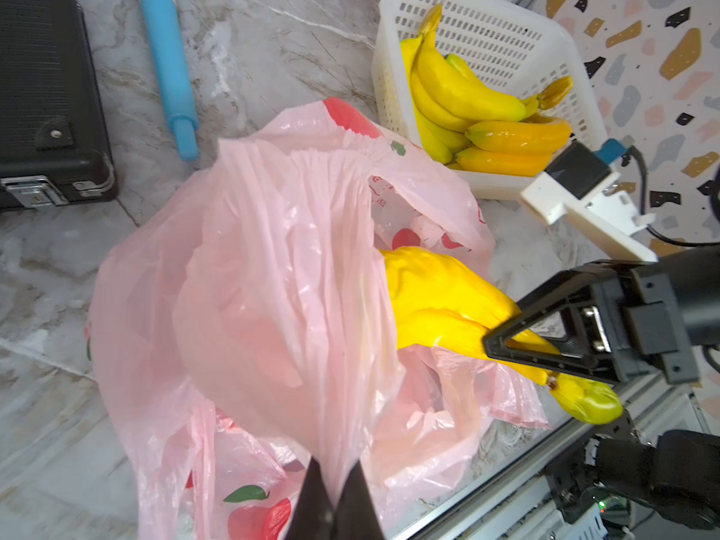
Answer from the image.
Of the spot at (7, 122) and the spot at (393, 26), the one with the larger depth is the spot at (393, 26).
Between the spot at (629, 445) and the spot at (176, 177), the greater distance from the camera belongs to the spot at (629, 445).
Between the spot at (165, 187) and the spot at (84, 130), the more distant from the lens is the spot at (165, 187).
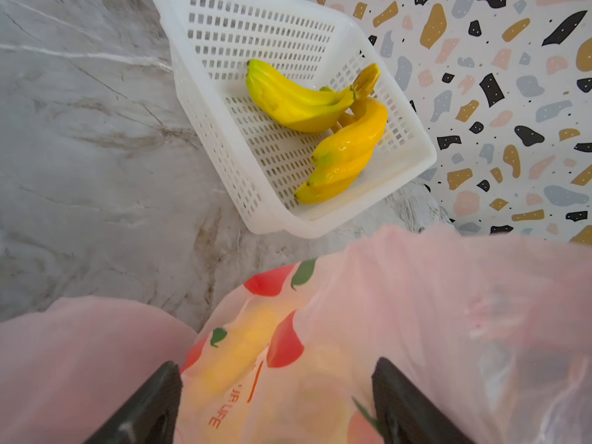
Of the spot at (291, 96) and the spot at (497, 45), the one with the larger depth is the spot at (497, 45).
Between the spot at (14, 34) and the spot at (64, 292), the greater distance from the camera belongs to the spot at (14, 34).
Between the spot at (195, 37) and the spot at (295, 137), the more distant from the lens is the spot at (295, 137).
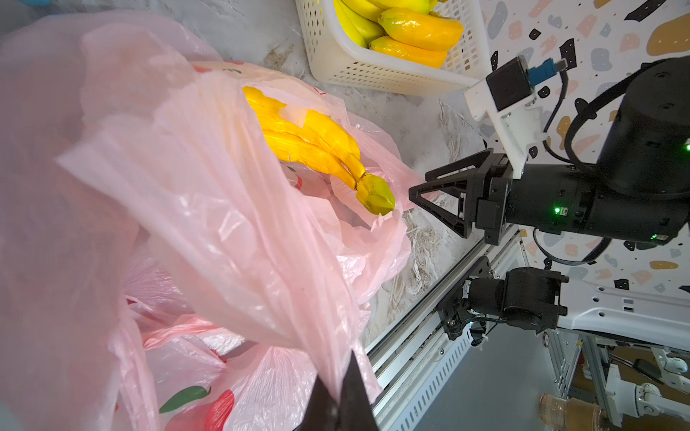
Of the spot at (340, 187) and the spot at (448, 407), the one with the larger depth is the spot at (448, 407).
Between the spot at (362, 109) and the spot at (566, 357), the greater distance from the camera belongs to the spot at (566, 357).
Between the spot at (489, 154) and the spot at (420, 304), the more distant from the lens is the spot at (420, 304).
